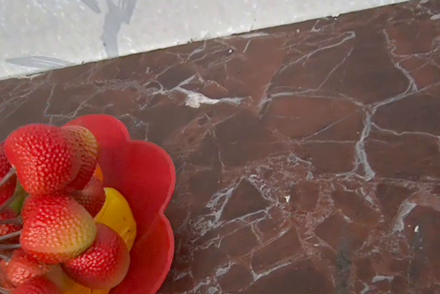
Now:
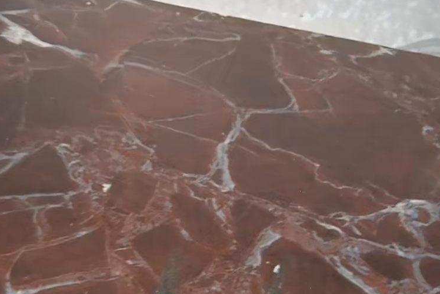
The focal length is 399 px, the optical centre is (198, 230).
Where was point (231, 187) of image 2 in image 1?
[372, 175]
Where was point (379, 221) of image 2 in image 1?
out of view
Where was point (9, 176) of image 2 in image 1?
[229, 206]
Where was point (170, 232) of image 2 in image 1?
[336, 219]
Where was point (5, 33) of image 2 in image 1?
[187, 101]
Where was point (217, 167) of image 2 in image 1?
[359, 162]
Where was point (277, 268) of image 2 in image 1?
[417, 228]
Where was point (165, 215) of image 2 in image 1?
[330, 208]
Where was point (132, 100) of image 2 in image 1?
[285, 126]
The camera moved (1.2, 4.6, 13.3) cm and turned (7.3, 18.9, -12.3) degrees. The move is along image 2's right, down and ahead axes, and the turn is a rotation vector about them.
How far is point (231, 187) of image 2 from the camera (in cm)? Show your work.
Same point in image 1: (372, 175)
Lens distortion: small
Corrected for the turn = (372, 175) rotated by (-7.3, -18.9, 12.3) degrees = (233, 250)
Shift in y = 250 - 187 = 63 px
Pixels from centre = 250 - 230 = 20 px
Depth = (focal length · move down - pixels from centre · move ahead) / shift = (399 · 4.6 - 20 · 13.3) / 63 = (1835.4 - 266) / 63 = 1569.4 / 63 = 24.9 cm
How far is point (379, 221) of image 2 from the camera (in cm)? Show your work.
Same point in image 1: out of view, so can't triangulate
Depth by eye ≈ 24.3 cm
